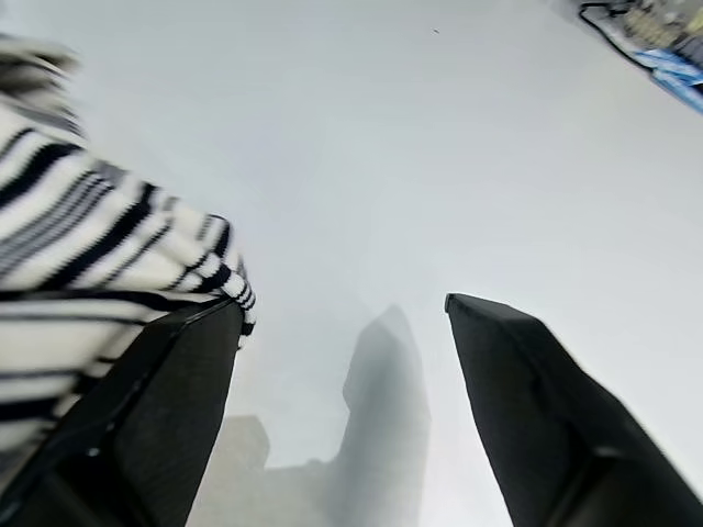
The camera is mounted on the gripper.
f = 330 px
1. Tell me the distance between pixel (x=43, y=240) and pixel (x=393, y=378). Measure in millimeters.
103
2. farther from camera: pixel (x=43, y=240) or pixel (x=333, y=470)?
pixel (x=333, y=470)
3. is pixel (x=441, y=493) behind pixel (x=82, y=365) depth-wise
yes
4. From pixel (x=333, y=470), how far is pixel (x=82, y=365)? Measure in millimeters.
70
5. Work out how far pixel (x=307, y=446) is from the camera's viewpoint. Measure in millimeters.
98
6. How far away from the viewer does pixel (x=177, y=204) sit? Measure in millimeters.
102
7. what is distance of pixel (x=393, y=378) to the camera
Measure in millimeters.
116
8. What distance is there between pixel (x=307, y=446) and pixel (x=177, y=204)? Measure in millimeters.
83
